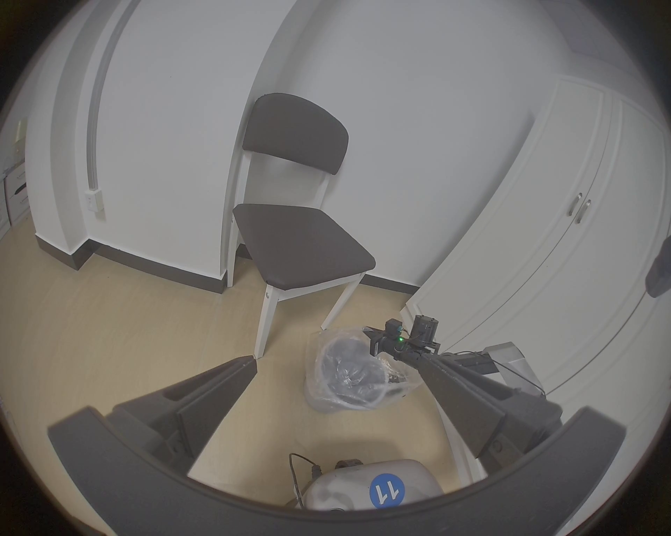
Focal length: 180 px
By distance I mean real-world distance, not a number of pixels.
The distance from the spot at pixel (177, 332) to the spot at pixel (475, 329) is 123.0 cm.
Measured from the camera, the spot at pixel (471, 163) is 75.1 cm away.
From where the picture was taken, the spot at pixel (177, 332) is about 51.9 cm away.
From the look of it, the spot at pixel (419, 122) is 61.8 cm from the camera.
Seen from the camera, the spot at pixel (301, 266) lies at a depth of 41.4 cm.
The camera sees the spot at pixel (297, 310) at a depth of 85.5 cm.
